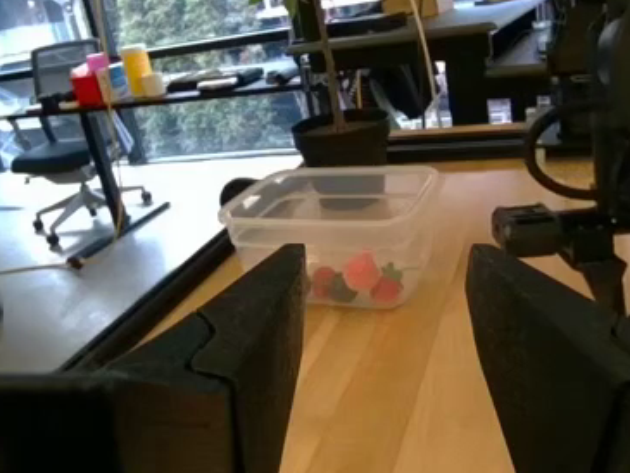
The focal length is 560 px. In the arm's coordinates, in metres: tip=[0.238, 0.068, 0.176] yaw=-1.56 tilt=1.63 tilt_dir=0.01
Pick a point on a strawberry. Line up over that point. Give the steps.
Strawberry: pixel (363, 273)
Where the gripper would land: below the image
Gap right in the image ≈ -0.017 m
Gap up in the image ≈ 0.298 m
Image right, in the arm's axes = (cos(yaw), sin(yaw)) = (cos(-1.56), sin(-1.56)) = (0.011, -1.000)
Image up, in the arm's axes = (-sin(yaw), cos(yaw)) = (1.000, 0.011)
Move = gap right × image right + gap up × image up = -0.017 × (0.011, -1.000) + 0.298 × (1.000, 0.011) = (0.298, 0.020) m
New position = tip + move = (0.238, 0.068) + (0.298, 0.020) = (0.536, 0.088) m
Distance to move = √(0.298² + 0.020²) = 0.299 m
Lined up before moving (within 0.02 m)? 0.299 ≥ 0.02, so no
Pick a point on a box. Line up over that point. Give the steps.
Box: pixel (363, 195)
Where the gripper would land: below the image
Gap right in the image ≈ -0.010 m
Gap up in the image ≈ 0.410 m
Image right, in the arm's axes = (cos(yaw), sin(yaw)) = (cos(-1.56), sin(-1.56)) = (0.011, -1.000)
Image up, in the arm's axes = (-sin(yaw), cos(yaw)) = (1.000, 0.011)
Move = gap right × image right + gap up × image up = -0.010 × (0.011, -1.000) + 0.410 × (1.000, 0.011) = (0.410, 0.015) m
New position = tip + move = (0.238, 0.068) + (0.410, 0.015) = (0.648, 0.083) m
Distance to move = √(0.410² + 0.015²) = 0.410 m
Lined up before moving (within 0.02 m)? 0.410 ≥ 0.02, so no
